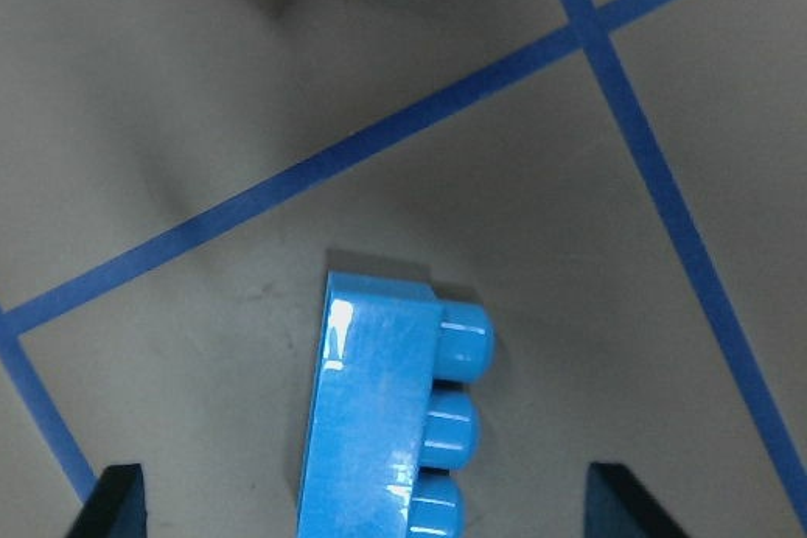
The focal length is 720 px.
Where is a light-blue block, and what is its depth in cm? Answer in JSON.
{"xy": [377, 501], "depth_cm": 24.1}
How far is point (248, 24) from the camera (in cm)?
25.1
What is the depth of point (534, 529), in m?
0.276
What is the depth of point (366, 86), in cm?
25.3
